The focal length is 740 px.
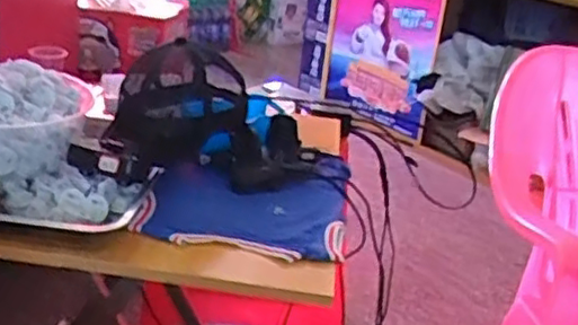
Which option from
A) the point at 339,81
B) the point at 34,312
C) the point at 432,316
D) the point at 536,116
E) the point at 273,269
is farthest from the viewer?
the point at 339,81

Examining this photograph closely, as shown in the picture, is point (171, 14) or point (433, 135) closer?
point (171, 14)

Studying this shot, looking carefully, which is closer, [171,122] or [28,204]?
[28,204]

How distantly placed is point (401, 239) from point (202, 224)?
1.328 metres

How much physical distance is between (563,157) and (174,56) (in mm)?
694

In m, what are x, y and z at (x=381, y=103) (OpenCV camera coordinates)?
(0.337, -0.216, 2.706)

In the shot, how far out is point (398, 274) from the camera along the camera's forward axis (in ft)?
5.873

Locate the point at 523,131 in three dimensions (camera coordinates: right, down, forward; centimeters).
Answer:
(40.2, -5.3, 128.1)

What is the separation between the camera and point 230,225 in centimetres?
95.9

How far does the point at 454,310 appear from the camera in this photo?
69.53 inches

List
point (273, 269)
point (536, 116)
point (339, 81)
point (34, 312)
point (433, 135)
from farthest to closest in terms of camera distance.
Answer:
point (339, 81)
point (433, 135)
point (34, 312)
point (536, 116)
point (273, 269)

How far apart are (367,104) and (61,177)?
1872mm

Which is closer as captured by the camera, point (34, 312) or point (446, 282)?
point (34, 312)

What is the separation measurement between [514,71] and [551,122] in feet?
0.354

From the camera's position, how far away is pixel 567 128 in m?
1.288

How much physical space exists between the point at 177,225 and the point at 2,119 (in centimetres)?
25.6

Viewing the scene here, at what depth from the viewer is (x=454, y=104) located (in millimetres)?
2405

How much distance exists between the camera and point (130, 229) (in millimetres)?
906

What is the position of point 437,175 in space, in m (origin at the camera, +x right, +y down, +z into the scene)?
(0.495, 0.043, 2.480)

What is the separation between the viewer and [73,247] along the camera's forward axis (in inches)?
33.48

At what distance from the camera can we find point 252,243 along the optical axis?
938 mm

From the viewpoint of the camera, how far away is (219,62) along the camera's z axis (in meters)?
1.155

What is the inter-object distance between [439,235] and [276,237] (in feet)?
3.887
